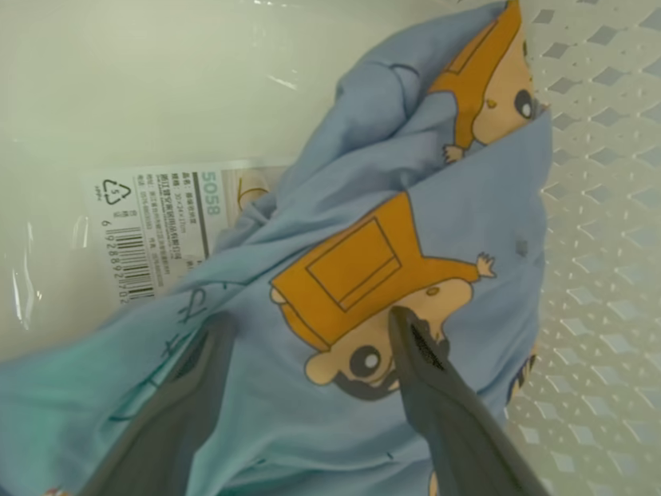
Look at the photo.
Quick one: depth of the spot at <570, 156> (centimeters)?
~12.4 cm.
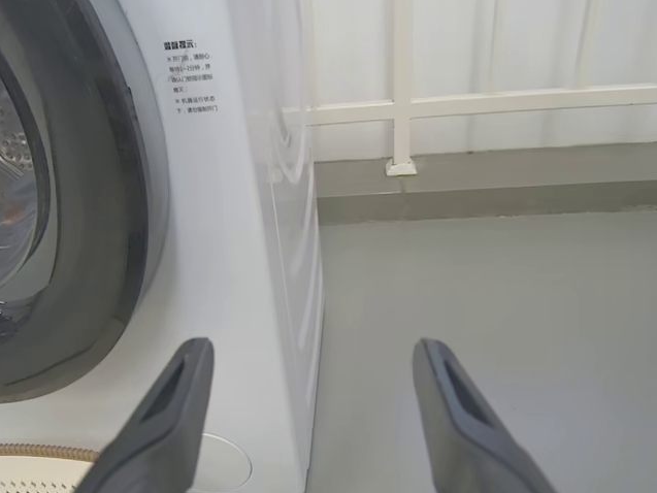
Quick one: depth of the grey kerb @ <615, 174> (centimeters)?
~112.5 cm.
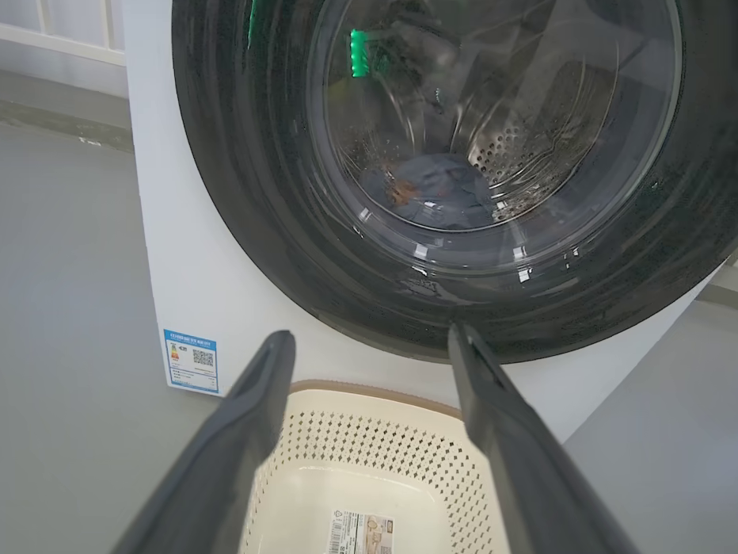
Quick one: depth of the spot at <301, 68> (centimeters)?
~29.5 cm.
